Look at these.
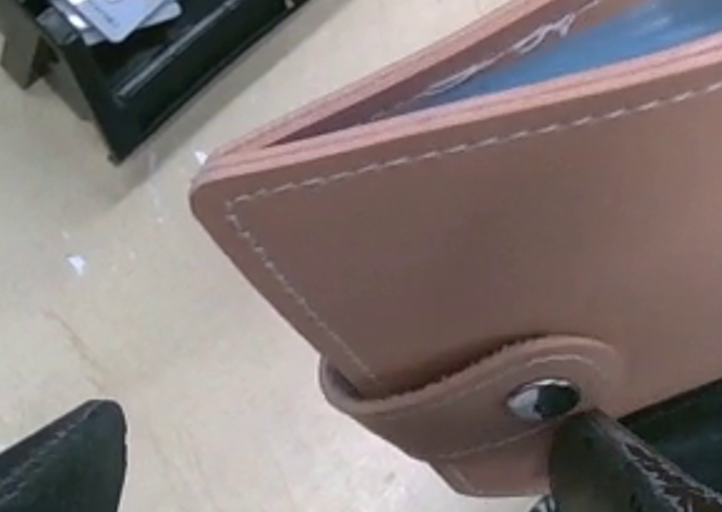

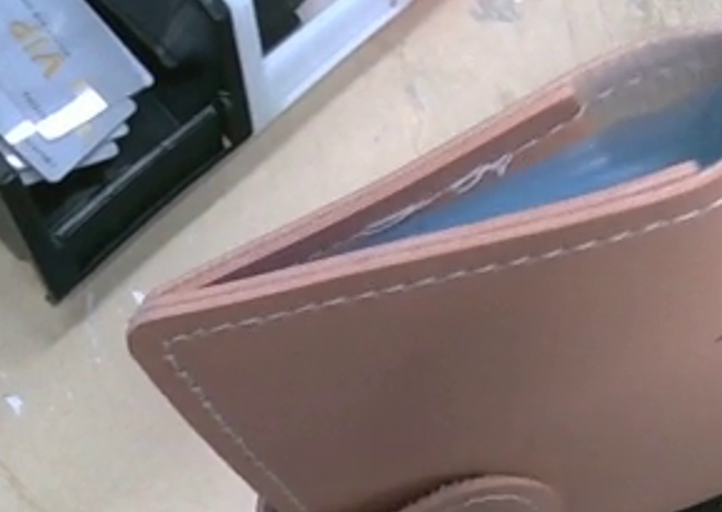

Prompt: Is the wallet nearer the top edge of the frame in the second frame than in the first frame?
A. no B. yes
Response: A

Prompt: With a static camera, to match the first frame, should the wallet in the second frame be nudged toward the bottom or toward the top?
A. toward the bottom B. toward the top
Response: B

